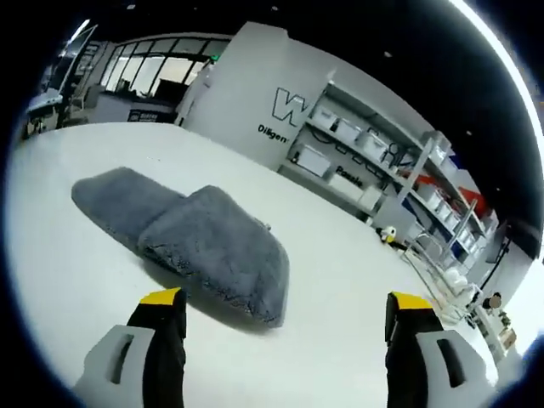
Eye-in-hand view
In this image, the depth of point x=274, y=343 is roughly 6.6 inches.
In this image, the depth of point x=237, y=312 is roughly 7.3 inches.
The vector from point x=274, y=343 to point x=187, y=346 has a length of 3.9 inches.
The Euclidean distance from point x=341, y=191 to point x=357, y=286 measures 76.6 inches.
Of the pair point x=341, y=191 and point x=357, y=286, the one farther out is point x=341, y=191.
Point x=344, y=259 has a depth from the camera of 17.6 inches.
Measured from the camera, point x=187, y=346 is 4.6 inches away.
